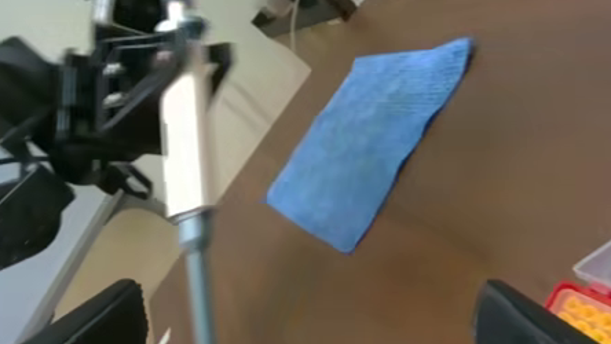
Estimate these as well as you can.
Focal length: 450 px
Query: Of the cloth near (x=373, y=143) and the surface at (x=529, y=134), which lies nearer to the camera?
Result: the surface at (x=529, y=134)
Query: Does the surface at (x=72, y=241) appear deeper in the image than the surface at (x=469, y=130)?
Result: yes
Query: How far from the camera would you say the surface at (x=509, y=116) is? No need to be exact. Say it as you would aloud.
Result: forty-four centimetres
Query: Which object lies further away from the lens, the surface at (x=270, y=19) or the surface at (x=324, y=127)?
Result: the surface at (x=270, y=19)
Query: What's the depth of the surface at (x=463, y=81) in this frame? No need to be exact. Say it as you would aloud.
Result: fifty-three centimetres
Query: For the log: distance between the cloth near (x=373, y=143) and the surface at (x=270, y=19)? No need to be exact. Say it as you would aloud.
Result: one hundred thirty-one centimetres
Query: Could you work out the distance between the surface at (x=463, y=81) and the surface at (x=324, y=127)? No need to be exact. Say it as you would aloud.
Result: twenty-nine centimetres
